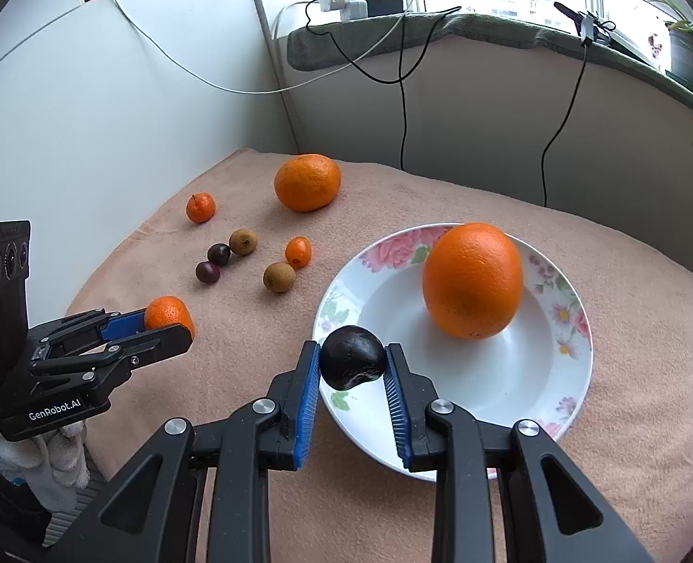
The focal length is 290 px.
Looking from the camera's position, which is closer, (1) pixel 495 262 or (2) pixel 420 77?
(1) pixel 495 262

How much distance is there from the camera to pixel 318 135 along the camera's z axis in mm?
528

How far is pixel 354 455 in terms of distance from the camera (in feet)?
0.48

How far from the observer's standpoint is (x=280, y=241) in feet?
0.93

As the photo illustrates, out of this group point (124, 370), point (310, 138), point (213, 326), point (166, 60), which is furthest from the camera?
point (310, 138)

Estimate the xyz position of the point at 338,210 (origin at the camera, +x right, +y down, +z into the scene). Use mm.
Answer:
(-8, -74, 298)

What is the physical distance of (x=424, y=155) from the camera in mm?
429

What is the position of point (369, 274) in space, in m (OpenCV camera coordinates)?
(0.016, -0.005, 0.206)

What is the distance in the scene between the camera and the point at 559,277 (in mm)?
164

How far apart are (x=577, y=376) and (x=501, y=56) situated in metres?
0.37

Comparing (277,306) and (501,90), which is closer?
(277,306)

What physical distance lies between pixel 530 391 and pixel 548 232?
0.547ft

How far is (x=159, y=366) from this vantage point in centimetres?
21.0

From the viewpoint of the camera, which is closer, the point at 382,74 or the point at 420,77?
the point at 420,77

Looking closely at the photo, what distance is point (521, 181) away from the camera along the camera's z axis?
361 millimetres

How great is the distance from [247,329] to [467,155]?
0.39 m

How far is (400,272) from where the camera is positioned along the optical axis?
0.21m

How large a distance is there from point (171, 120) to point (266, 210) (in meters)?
0.24

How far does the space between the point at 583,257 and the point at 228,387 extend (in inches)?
12.59

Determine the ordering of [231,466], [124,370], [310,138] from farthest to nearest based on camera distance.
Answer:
[310,138], [124,370], [231,466]

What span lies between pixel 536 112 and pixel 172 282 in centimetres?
49.4

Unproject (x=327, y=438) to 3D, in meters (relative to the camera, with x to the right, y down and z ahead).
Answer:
(-0.012, 0.095, 0.157)

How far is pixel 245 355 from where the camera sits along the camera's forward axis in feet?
0.68
